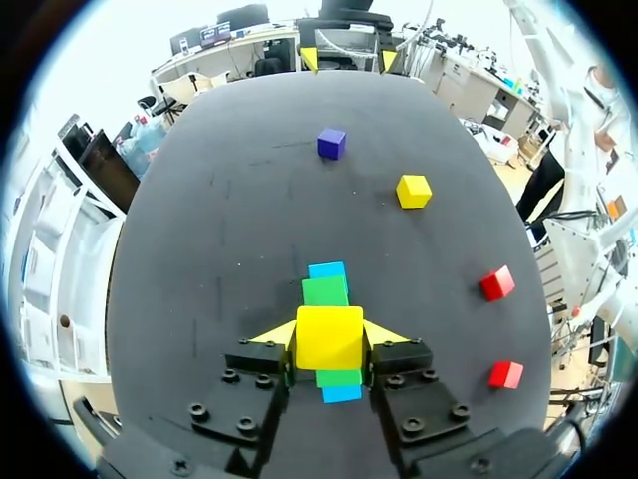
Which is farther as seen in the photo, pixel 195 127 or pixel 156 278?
pixel 195 127

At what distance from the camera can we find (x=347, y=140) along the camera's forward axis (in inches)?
11.79

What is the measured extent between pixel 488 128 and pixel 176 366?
99.83 inches

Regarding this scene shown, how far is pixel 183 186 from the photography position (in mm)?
258

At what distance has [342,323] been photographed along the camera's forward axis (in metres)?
0.09

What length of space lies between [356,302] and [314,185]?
151mm

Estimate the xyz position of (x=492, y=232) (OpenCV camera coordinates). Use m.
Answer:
(0.242, -0.018, 0.240)

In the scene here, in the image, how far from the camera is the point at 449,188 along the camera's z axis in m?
0.27

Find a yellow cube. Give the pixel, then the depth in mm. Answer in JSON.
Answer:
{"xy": [330, 337], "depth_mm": 88}

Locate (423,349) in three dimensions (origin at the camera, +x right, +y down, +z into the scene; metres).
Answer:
(0.038, 0.042, 0.070)

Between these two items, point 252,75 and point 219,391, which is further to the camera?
point 252,75

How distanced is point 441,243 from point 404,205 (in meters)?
0.07

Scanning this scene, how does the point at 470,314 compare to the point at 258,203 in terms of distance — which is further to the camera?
the point at 258,203

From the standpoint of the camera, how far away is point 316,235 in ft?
0.75

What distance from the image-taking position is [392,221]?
23.9 centimetres

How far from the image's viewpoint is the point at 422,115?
35.6 centimetres

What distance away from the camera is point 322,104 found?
1.150 ft

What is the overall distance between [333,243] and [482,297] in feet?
0.64
